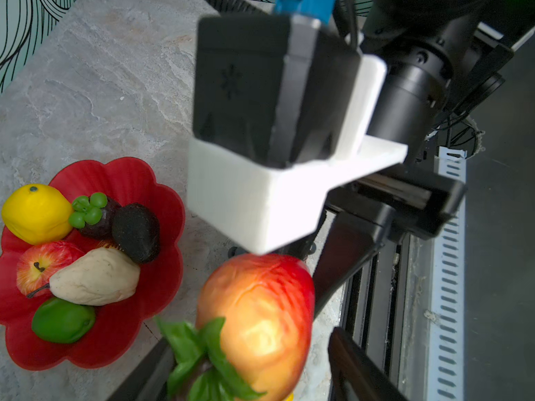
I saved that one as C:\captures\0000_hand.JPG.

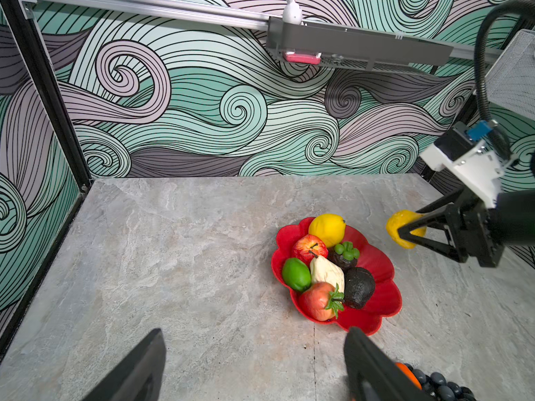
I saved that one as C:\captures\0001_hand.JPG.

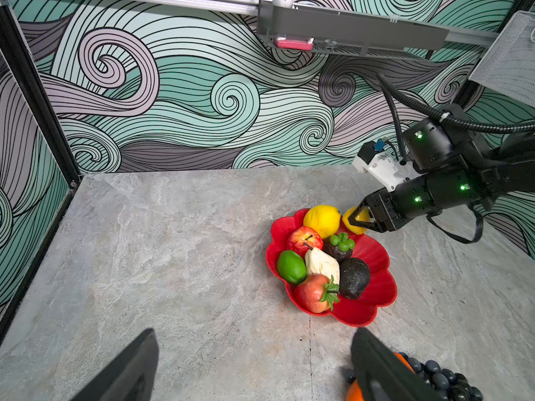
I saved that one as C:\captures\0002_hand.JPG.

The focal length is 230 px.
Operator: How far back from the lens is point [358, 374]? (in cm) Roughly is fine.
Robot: 9
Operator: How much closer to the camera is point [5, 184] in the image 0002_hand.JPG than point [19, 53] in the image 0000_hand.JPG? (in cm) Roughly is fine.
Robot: 6
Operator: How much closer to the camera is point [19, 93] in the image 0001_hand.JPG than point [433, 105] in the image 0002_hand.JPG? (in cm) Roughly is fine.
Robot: 39
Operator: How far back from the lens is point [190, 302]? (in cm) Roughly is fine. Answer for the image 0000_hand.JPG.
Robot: 31
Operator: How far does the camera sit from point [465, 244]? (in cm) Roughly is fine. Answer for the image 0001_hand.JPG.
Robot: 28
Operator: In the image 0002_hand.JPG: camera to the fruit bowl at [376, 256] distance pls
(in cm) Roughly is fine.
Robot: 50
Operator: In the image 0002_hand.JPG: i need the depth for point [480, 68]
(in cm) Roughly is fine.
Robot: 69
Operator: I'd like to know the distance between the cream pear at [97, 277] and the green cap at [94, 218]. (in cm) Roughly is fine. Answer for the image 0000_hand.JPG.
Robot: 8
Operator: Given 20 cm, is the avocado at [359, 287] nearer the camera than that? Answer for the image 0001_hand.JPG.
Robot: nope
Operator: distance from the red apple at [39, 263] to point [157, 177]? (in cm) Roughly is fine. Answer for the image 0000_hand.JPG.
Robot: 18
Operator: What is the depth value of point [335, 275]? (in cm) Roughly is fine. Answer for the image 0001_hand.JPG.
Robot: 43
